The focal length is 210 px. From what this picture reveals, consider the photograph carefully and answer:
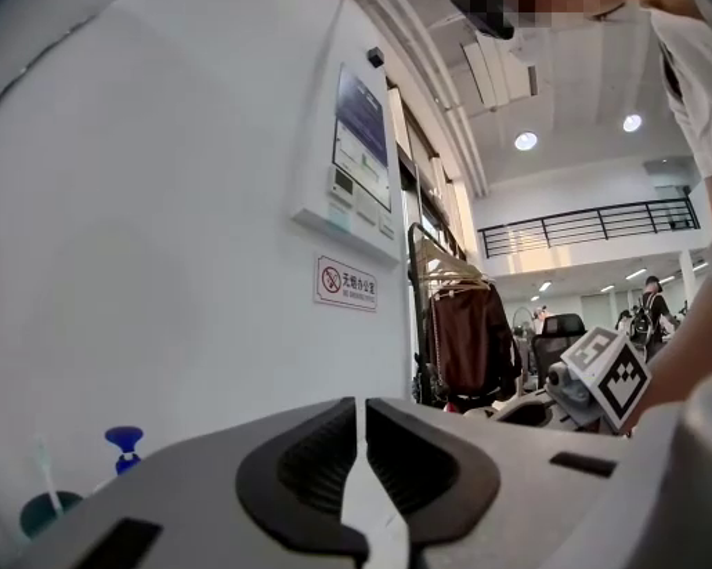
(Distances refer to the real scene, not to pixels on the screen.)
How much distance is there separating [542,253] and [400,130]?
434.7 cm

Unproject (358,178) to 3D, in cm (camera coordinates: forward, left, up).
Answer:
(59.1, -0.8, 31.8)

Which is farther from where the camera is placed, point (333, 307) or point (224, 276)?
point (333, 307)

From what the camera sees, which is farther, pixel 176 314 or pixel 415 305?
pixel 415 305

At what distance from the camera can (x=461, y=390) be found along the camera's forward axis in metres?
1.108

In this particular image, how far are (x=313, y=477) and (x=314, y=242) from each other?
462mm

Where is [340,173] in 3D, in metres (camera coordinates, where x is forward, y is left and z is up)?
(0.504, 0.040, 0.287)

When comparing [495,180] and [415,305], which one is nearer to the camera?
[415,305]

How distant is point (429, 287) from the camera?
1.364m

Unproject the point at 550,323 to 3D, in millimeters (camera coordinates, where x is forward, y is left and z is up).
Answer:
(1298, -1585, -301)

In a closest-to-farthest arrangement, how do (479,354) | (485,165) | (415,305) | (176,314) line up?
(176,314) → (415,305) → (479,354) → (485,165)

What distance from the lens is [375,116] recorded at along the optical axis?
2.577 feet

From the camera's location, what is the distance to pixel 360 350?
54.6 cm

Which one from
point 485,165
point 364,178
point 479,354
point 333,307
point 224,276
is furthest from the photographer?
point 485,165

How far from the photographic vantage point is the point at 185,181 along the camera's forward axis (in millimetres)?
265

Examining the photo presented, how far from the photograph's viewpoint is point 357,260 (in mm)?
603

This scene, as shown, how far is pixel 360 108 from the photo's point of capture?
688mm

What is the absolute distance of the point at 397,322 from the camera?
0.715 metres

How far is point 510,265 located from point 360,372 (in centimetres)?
537.1

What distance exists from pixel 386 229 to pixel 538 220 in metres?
5.617

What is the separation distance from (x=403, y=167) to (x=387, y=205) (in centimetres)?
136.6

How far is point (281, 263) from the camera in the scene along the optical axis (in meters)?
0.404

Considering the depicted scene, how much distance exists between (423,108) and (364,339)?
398.9 centimetres
